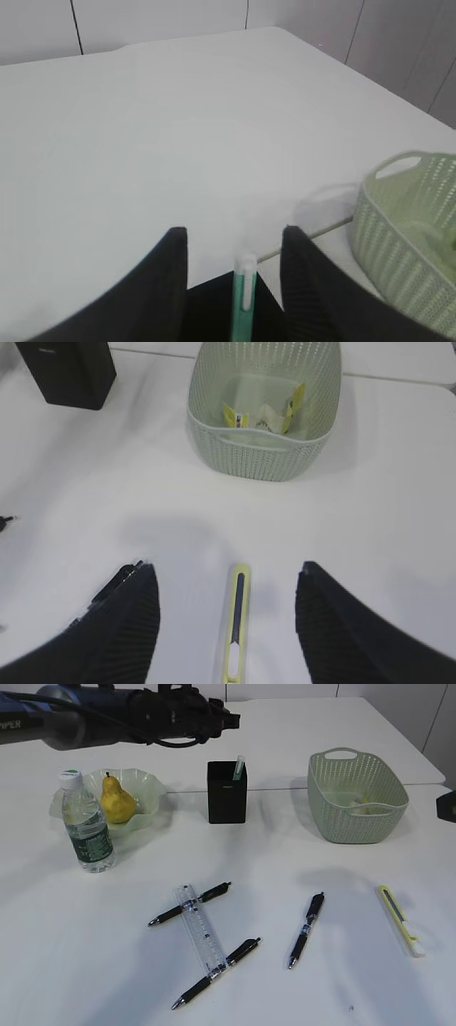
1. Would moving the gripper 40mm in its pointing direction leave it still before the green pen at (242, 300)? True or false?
true
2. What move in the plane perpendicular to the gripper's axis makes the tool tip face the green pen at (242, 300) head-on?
6mm right and 96mm down should do it.
